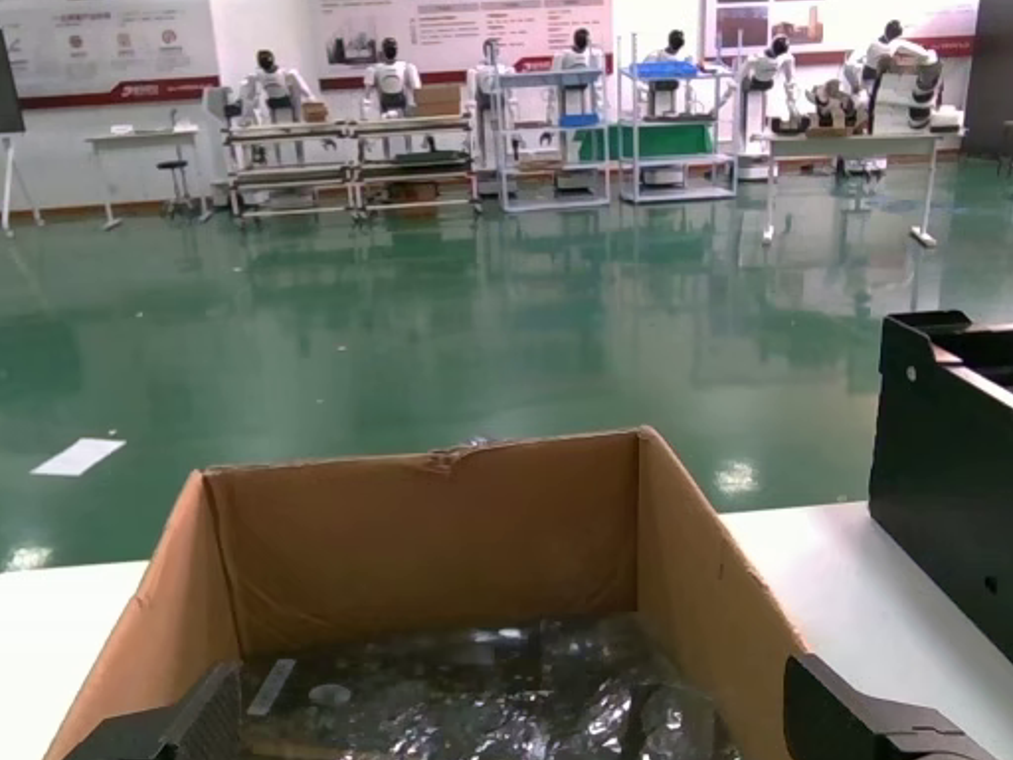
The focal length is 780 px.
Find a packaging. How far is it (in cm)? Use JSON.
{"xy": [289, 557], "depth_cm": 41.7}
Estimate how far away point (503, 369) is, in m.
3.121
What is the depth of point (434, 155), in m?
6.311
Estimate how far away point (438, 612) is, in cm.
43.6
